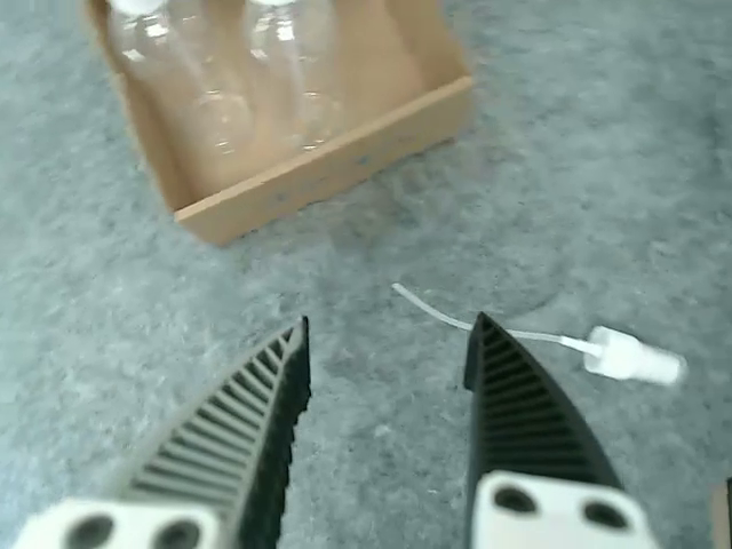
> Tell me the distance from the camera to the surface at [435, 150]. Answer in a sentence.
It's 0.276 meters away.
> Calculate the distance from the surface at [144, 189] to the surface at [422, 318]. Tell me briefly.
Around 0.176 meters.
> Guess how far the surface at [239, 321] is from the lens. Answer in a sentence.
That's 0.269 meters.
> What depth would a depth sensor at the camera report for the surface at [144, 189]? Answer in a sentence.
It's 0.297 meters away.
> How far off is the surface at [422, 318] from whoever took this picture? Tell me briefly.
Around 0.261 meters.
